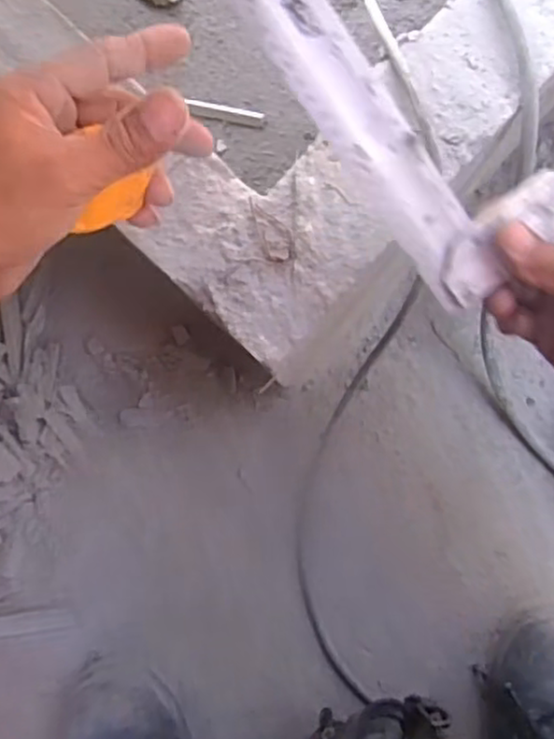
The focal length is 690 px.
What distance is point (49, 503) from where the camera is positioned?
2.219 feet

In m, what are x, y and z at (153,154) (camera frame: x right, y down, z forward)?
(-0.056, -0.100, 0.321)

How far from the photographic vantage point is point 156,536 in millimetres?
676

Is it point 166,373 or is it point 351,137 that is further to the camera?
point 166,373

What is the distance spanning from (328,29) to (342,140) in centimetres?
5.4

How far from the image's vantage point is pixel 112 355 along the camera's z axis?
676 mm

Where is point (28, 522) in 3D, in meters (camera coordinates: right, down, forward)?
(-0.226, 0.139, 0.675)

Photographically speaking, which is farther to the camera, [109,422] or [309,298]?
[109,422]

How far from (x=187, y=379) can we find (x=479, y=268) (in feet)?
1.22

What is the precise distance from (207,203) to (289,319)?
10.4 centimetres

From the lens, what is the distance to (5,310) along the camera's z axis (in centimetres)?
67.6

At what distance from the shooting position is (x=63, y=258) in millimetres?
677

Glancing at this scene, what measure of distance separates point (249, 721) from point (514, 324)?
462mm

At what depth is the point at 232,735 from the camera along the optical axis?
0.65 metres

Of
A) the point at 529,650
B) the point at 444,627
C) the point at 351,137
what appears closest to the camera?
the point at 351,137

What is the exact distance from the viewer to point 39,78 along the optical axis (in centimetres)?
32.6

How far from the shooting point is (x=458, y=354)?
25.96 inches

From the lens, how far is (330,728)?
536 millimetres

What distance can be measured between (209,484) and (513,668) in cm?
31.5

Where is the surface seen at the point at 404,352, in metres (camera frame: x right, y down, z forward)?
(0.126, -0.017, 0.668)

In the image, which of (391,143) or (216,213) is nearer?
(391,143)

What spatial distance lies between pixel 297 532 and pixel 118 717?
0.21 m

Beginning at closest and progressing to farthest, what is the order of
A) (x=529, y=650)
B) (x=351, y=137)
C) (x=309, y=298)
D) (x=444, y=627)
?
(x=351, y=137)
(x=309, y=298)
(x=529, y=650)
(x=444, y=627)
